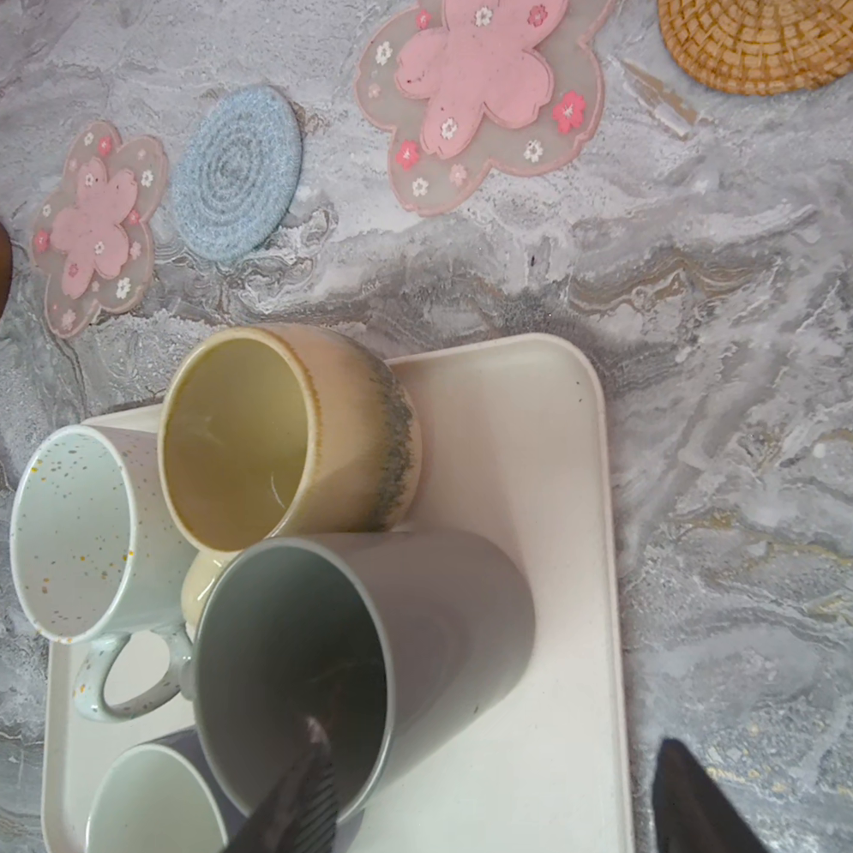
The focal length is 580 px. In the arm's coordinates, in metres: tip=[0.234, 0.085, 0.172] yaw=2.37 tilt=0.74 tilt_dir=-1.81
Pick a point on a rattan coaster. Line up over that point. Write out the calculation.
Rattan coaster: at (778, 16)
Going straight down, the gripper lands at: (647, 631)
Gap right in the image ≈ 0.065 m
Gap up in the image ≈ 0.235 m
Image right, in the arm's axes = (cos(yaw), sin(yaw)) = (cos(2.37), sin(2.37)) = (-0.717, 0.697)
Image up, in the arm's axes = (-sin(yaw), cos(yaw)) = (-0.697, -0.717)
Move = gap right * image right + gap up * image up = 0.065 * (-0.717, 0.697) + 0.235 * (-0.697, -0.717) = (-0.210, -0.123) m
Target = tip + move = (0.234, 0.085) + (-0.210, -0.123) = (0.024, -0.038) m
Distance to move = sqrt((-0.210)^2 + (-0.123)^2) = 0.243 m
Lined up before the move (within 0.02 m)? 0.243 >= 0.02, so no
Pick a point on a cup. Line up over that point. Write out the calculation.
Cup: at (99, 549)
Going straight down, the gripper lands at: (647, 631)
Gap right in the image ≈ -0.270 m
Gap up in the image ≈ 0.031 m
Image right, in the arm's axes = (cos(yaw), sin(yaw)) = (cos(2.37), sin(2.37)) = (-0.717, 0.697)
Image up, in the arm's axes = (-sin(yaw), cos(yaw)) = (-0.697, -0.717)
Move = gap right * image right + gap up * image up = -0.270 * (-0.717, 0.697) + 0.031 * (-0.697, -0.717) = (0.172, -0.210) m
Target = tip + move = (0.234, 0.085) + (0.172, -0.210) = (0.406, -0.125) m
Distance to move = sqrt(0.172^2 + (-0.210)^2) = 0.271 m
Lined up before the move (within 0.02 m)? 0.271 >= 0.02, so no
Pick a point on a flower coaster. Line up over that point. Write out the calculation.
Flower coaster: at (481, 81)
Going straight down, the gripper lands at: (647, 631)
Gap right in the image ≈ -0.072 m
Gap up in the image ≈ 0.255 m
Image right, in the arm's axes = (cos(yaw), sin(yaw)) = (cos(2.37), sin(2.37)) = (-0.717, 0.697)
Image up, in the arm's axes = (-sin(yaw), cos(yaw)) = (-0.697, -0.717)
Move = gap right * image right + gap up * image up = -0.072 * (-0.717, 0.697) + 0.255 * (-0.697, -0.717) = (-0.126, -0.233) m
Target = tip + move = (0.234, 0.085) + (-0.126, -0.233) = (0.108, -0.148) m
Distance to move = sqrt((-0.126)^2 + (-0.233)^2) = 0.265 m
Lined up before the move (within 0.02 m)? 0.265 >= 0.02, so no
